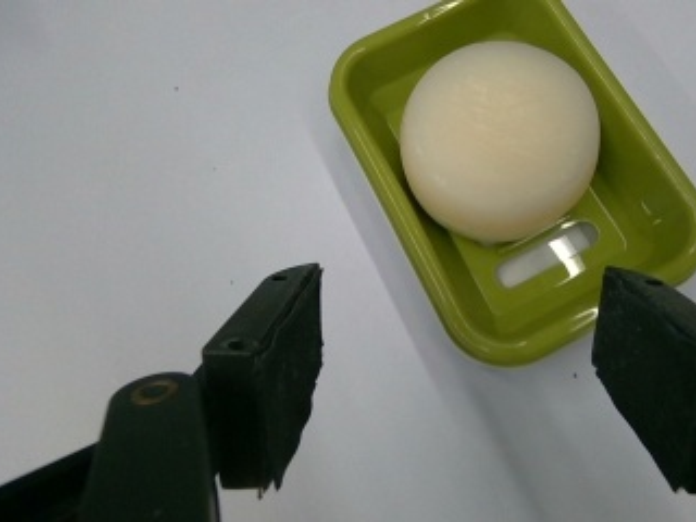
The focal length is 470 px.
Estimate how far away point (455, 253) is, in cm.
18.0
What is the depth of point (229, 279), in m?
0.191
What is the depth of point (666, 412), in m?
0.075
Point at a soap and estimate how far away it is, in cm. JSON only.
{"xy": [496, 142], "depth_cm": 14.7}
